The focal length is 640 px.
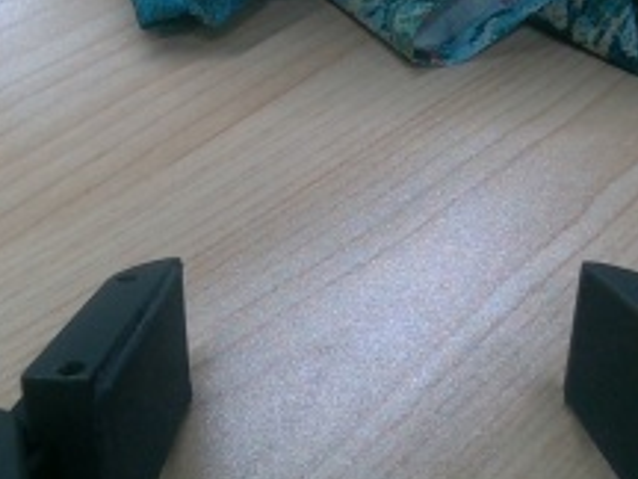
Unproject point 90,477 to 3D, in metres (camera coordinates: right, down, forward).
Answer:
(-0.024, 0.025, 0.065)

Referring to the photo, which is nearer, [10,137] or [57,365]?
[57,365]

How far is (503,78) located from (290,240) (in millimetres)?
67

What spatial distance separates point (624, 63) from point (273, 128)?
0.083m

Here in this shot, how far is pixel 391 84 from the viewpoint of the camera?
149 millimetres

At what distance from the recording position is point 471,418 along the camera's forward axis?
101 mm

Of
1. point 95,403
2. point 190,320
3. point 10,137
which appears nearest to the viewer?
point 95,403

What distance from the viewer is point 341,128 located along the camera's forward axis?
0.140 m

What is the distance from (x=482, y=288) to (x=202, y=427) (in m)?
0.055

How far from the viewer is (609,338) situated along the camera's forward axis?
0.080 meters

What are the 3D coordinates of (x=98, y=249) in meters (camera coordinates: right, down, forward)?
(-0.042, 0.002, 0.121)

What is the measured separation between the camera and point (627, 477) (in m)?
0.077

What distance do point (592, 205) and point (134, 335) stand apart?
0.094 metres

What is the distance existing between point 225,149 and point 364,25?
2.06 inches

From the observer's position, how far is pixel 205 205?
0.127 m

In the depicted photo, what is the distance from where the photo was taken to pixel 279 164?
0.134 m

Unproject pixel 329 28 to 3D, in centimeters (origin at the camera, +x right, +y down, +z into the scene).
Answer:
(0.3, -5.2, 16.1)

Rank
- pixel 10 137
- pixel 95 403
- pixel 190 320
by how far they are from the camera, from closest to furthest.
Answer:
pixel 95 403
pixel 190 320
pixel 10 137

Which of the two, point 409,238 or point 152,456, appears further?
point 409,238

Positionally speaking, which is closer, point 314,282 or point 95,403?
point 95,403

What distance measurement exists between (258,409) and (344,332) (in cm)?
2.0

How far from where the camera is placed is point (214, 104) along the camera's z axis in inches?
5.70

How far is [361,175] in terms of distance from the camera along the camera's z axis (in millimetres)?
132
